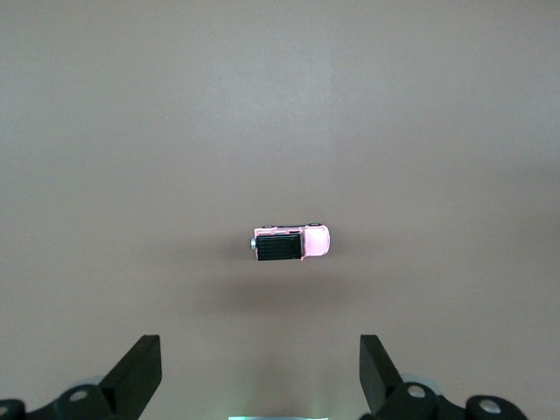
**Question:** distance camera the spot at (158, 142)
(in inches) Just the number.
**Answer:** 22.2

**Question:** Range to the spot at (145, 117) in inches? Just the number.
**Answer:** 21.9

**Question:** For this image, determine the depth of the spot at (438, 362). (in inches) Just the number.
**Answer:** 24.7

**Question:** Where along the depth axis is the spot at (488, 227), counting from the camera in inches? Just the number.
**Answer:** 22.9

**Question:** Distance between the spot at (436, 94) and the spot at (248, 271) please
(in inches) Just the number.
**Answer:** 17.0

